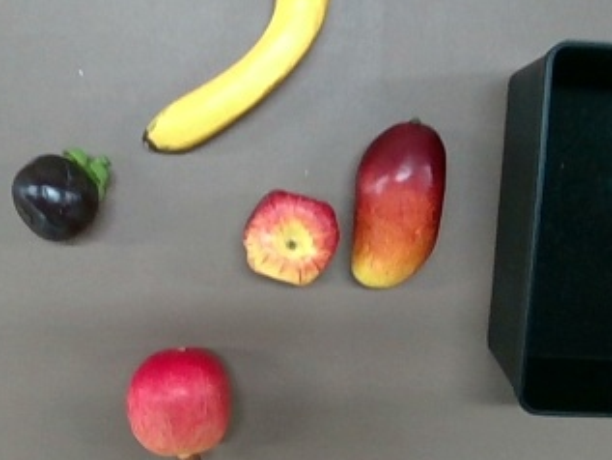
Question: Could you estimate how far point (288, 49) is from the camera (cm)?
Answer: ~51.8 cm

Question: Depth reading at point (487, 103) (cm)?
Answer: ~56.8 cm

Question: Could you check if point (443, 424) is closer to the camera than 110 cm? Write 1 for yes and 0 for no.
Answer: 1

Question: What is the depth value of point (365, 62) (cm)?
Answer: ~55.7 cm

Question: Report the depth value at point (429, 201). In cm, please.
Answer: ~52.0 cm

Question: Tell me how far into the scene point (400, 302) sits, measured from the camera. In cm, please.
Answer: ~58.6 cm

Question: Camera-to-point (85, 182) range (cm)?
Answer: ~52.0 cm

